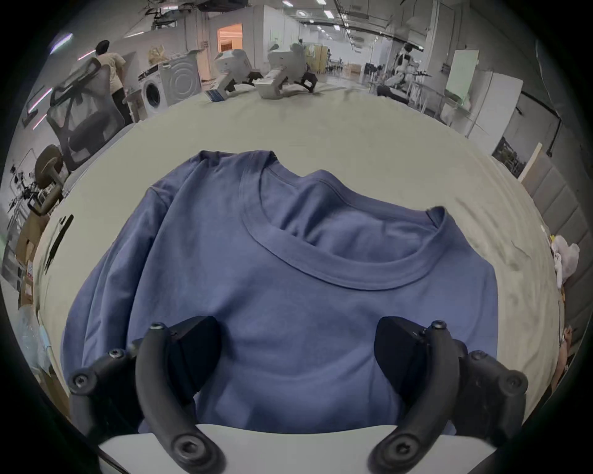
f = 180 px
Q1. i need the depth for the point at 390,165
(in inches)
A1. 7.5 in

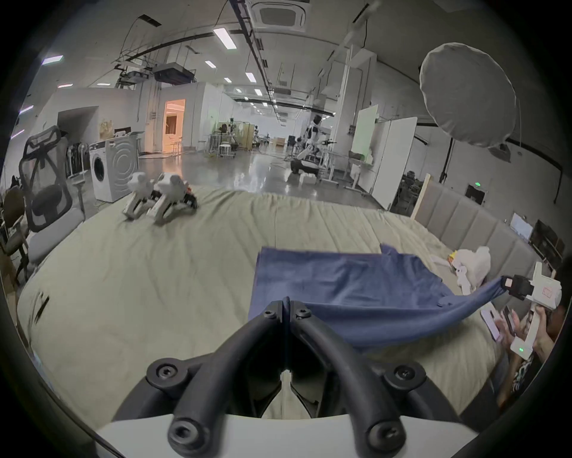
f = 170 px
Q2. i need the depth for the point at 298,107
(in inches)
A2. 231.8 in

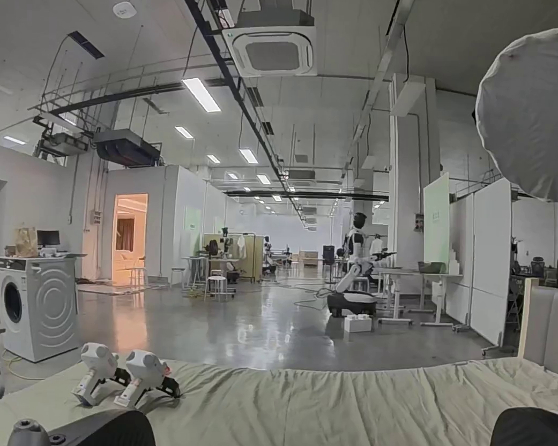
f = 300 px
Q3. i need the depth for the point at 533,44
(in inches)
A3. 31.0 in

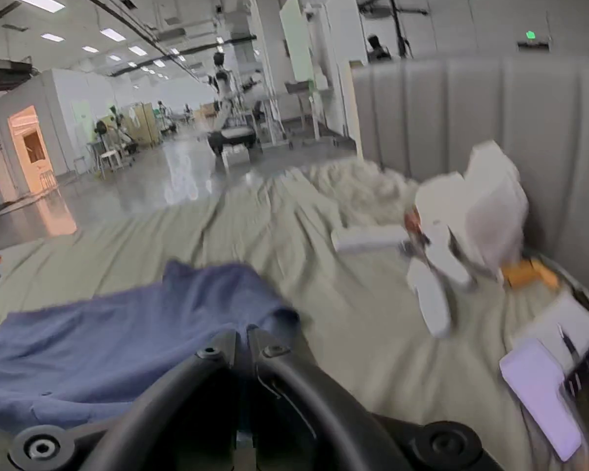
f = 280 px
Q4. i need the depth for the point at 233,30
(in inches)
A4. 231.7 in

